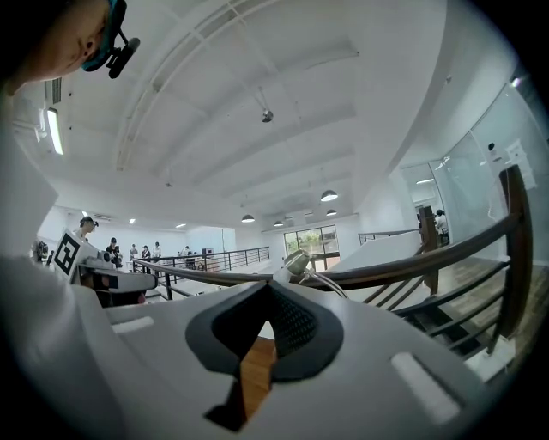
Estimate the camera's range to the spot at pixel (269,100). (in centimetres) roughly 201.4 centimetres
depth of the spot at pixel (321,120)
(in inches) roughly 99.0 inches
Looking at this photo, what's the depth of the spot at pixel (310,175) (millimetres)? roughly 4581 millimetres
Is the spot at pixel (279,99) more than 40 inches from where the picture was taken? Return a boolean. true
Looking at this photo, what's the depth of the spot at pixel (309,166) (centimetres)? roughly 409.3 centimetres
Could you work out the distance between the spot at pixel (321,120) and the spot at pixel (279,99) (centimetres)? roughly 113.0 centimetres
